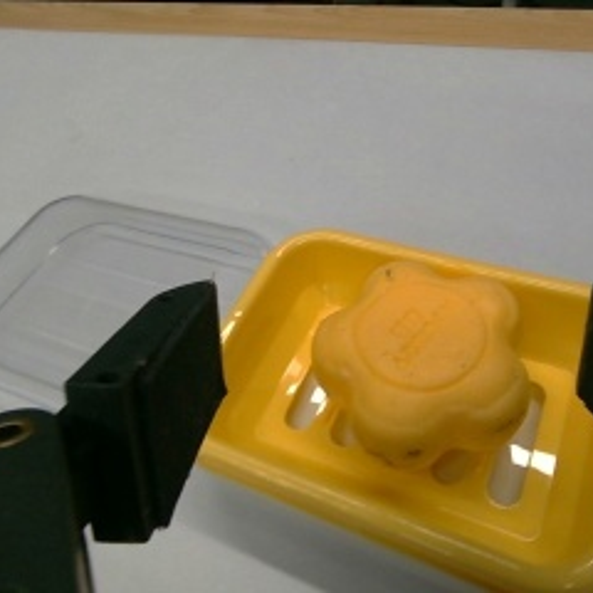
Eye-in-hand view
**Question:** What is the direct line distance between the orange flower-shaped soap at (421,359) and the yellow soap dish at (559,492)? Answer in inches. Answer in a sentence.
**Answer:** Measured point to point, the orange flower-shaped soap at (421,359) and the yellow soap dish at (559,492) are 2.3 in apart.

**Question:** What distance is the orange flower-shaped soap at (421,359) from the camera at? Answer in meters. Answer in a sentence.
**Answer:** The orange flower-shaped soap at (421,359) has a depth from the camera of 0.148 m.

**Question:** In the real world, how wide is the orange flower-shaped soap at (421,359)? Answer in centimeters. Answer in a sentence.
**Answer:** The orange flower-shaped soap at (421,359) is approximately 6.2 cm in width.

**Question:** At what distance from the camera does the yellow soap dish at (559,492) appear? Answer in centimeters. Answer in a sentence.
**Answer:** From the lens, the yellow soap dish at (559,492) is about 15.7 cm away.

